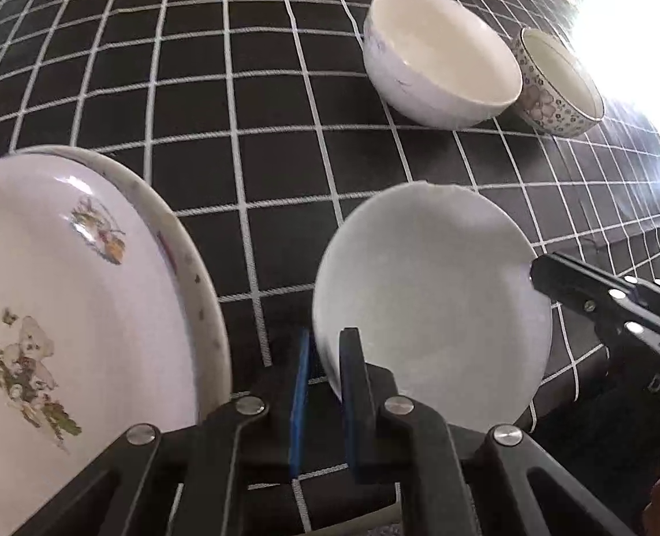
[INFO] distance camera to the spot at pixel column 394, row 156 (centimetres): 21.2
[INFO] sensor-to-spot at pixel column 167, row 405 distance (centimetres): 11.1
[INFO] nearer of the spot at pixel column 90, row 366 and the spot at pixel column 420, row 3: spot at pixel column 90, row 366
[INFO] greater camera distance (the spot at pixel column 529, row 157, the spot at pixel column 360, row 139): spot at pixel column 529, row 157
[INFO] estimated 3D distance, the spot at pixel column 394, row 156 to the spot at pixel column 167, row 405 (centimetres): 18.6
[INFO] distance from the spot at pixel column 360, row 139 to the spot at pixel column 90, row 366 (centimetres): 19.3
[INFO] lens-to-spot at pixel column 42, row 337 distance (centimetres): 11.6
